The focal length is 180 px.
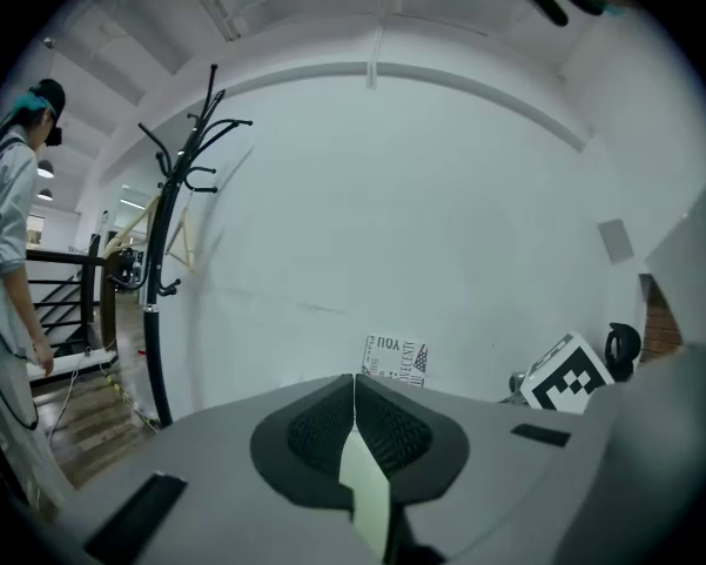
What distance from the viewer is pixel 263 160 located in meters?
0.566

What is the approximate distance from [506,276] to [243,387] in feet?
3.263

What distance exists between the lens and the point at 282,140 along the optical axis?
0.563 m

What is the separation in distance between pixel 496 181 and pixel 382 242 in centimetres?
49.9

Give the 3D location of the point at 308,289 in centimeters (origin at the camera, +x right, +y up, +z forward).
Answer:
(-13.5, -2.1, 52.8)

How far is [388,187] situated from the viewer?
0.521 meters

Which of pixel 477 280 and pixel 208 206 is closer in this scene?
pixel 477 280

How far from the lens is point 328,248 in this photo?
52.9cm

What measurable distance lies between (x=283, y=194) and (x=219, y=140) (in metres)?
0.565

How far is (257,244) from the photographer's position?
0.550 metres

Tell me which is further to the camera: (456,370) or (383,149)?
(383,149)

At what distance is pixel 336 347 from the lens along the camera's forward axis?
51.2 centimetres

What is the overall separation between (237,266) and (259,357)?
324mm

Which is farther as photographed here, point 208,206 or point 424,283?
point 208,206

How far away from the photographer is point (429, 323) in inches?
19.49

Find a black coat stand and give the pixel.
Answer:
[156,254]

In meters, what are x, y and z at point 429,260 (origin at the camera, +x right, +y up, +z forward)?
(0.227, 0.067, 0.503)

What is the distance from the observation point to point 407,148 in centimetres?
52.0
